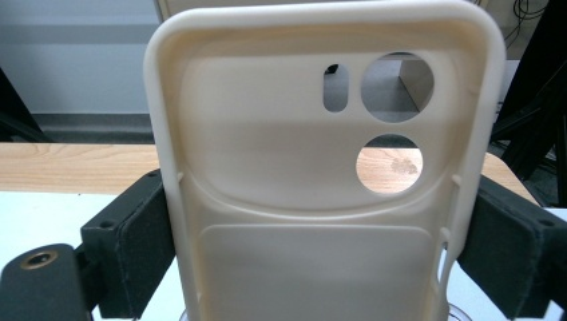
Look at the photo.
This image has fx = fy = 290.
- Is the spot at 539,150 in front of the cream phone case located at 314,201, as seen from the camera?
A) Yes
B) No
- B
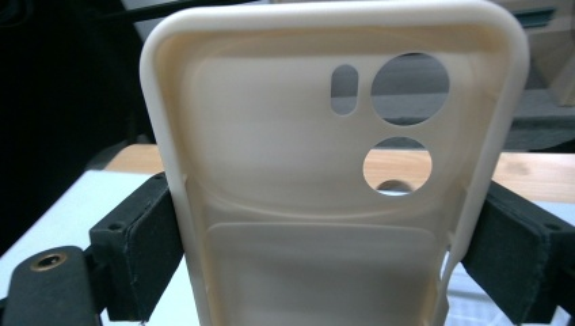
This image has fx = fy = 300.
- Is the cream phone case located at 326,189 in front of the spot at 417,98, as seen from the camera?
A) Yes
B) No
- A
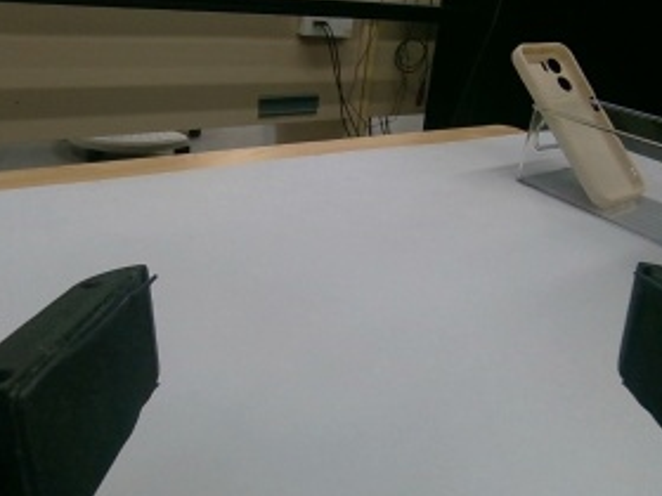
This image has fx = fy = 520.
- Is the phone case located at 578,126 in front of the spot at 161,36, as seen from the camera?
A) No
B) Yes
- B
